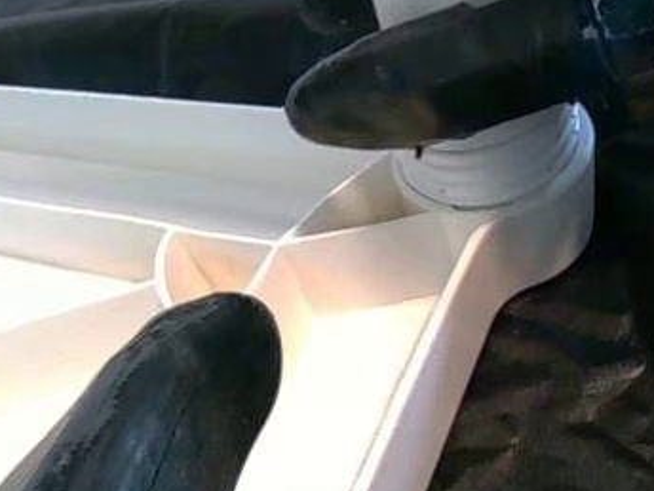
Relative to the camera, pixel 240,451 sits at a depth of 3.8 inches.
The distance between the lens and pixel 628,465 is 6.5 inches.
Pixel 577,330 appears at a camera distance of 7.5 inches.
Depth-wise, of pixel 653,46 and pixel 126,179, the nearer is pixel 653,46.
